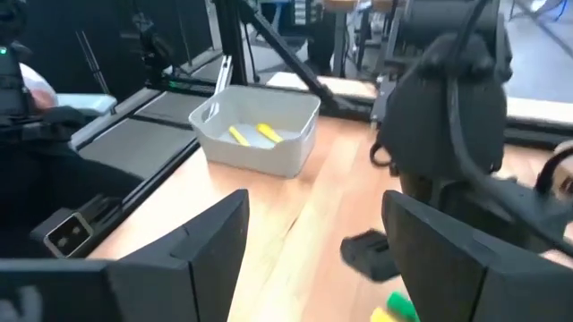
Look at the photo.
Let me know the depth of pixel (340, 214).
Answer:
42.7 centimetres
Compute the depth of pixel (445, 92) in camera coordinates.
Answer:
16.7 centimetres
need distance pixel (564, 48) to pixel (351, 299)
Answer:
417.5 centimetres
Judge whether pixel (42, 69) lies more than 100 centimetres away from the camera. Yes or no?
Answer:
yes
What's the depth to pixel (564, 48)?
Answer:
304.4 centimetres
Estimate the distance that separates pixel (445, 92) and pixel (340, 214).
Answer:
28.7 centimetres
Q: distance between pixel (42, 69) and pixel (518, 225)?
Answer:
262.9 centimetres
